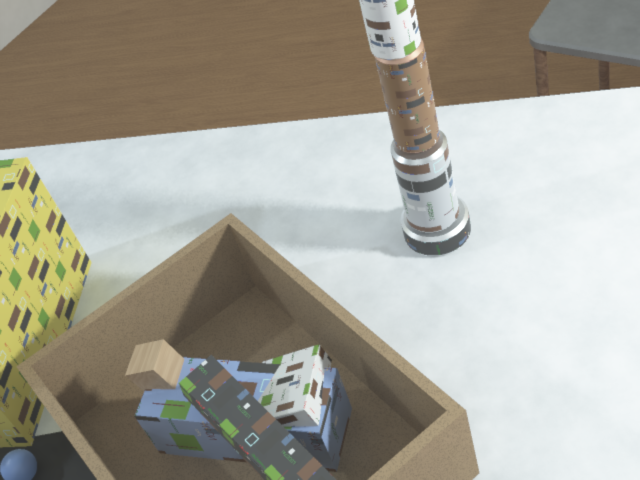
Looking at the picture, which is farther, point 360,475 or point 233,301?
point 233,301

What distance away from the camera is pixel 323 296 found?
101.5cm

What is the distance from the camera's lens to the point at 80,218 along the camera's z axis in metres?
1.380

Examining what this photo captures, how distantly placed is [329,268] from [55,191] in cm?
48.6

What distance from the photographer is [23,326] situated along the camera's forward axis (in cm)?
112.4

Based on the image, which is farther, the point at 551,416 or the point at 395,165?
the point at 395,165

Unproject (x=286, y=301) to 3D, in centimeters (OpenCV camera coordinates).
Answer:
(-4.0, 7.3, 112.7)

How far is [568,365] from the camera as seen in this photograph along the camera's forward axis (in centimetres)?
102.9

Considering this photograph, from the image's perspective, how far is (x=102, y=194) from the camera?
1406mm

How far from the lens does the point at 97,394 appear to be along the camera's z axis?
1128 mm

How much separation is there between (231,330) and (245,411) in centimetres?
24.0

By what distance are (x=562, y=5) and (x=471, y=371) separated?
53.28 inches

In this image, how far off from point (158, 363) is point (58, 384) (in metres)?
0.150

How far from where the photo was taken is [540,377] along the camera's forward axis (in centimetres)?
102.7

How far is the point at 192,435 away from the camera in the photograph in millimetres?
1015

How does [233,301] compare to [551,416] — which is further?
[233,301]

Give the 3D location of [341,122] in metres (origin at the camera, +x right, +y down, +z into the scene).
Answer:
(0.032, -0.172, 1.392)
